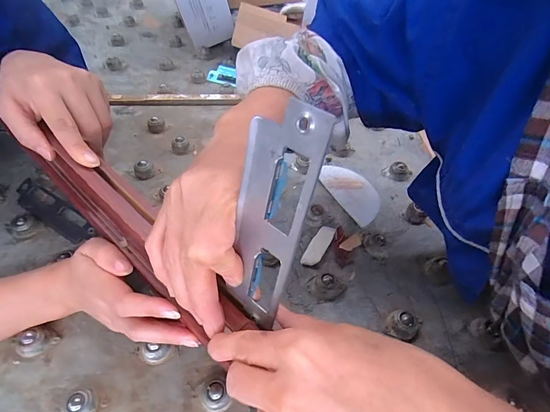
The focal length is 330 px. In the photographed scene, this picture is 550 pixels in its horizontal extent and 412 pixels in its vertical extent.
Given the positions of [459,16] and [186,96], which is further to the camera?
[186,96]

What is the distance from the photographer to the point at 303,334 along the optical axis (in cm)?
15.2

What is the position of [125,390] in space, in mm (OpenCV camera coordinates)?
(-137, 169, 301)

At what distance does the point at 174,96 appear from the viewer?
58.7cm

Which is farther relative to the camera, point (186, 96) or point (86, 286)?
point (186, 96)

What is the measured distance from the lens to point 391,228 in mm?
439

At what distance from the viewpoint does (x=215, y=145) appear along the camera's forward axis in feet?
0.731

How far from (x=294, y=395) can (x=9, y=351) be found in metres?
0.326

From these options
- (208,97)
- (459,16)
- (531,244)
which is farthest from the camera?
(208,97)

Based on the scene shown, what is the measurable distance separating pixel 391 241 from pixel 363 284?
0.262 ft

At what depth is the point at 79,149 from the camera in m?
0.272

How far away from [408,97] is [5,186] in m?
0.524

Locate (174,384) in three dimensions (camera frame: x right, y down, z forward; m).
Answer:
(-0.094, 0.167, 0.306)

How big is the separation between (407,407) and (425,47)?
0.842 feet

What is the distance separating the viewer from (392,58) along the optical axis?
11.31 inches

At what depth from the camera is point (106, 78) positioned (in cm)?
61.7

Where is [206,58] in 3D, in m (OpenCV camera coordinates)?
(-0.145, -0.313, 0.696)

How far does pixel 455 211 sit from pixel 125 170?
42.3 cm

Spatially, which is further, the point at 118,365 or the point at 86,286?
the point at 118,365

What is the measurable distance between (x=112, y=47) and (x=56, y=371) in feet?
2.140

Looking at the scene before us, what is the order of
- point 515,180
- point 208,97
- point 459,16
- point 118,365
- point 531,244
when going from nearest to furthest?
1. point 531,244
2. point 515,180
3. point 459,16
4. point 118,365
5. point 208,97

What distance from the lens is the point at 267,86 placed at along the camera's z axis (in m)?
0.269

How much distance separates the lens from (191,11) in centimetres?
64.8
